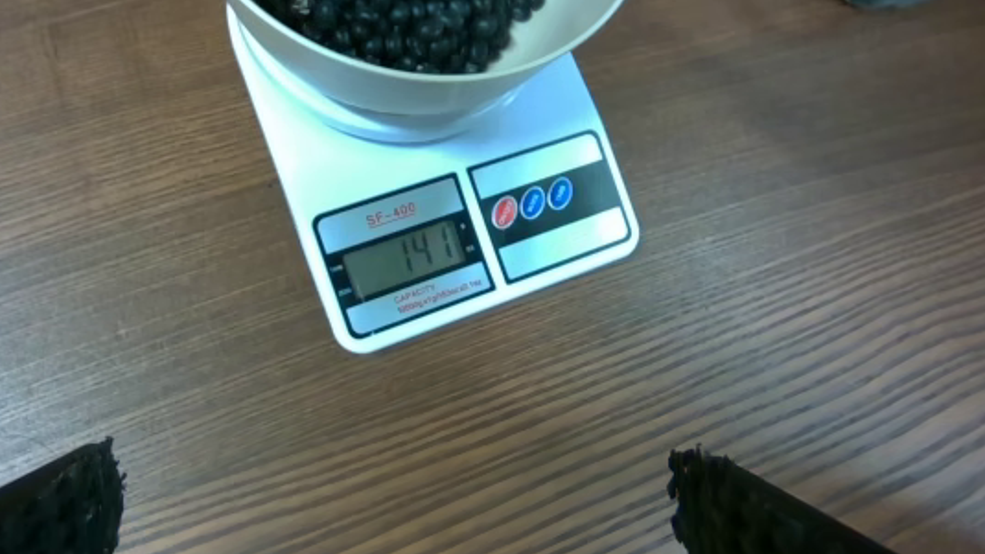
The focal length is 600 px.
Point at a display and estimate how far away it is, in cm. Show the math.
Position in the image: (404, 258)
Endpoints: (351, 277), (457, 242)
Apparent size = √((457 − 351)² + (277 − 242)²) = 112 px
Actual size ≈ 5.0 cm
Distance = focal length × actual size ÷ apparent size = 600 × 5.0 ÷ 112 = 26.8 cm
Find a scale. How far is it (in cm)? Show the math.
Position in the image: (461, 210)
Endpoints: (283, 186), (582, 82)
Apparent size = √((582 − 283)² + (186 − 82)²) = 317 px
Actual size ≈ 14.9 cm
Distance = focal length × actual size ÷ apparent size = 600 × 14.9 ÷ 317 = 28.2 cm
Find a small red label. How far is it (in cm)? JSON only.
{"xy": [507, 205], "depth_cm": 27.2}
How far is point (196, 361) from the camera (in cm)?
25.7
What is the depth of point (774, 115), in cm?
32.9
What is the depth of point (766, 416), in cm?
29.4
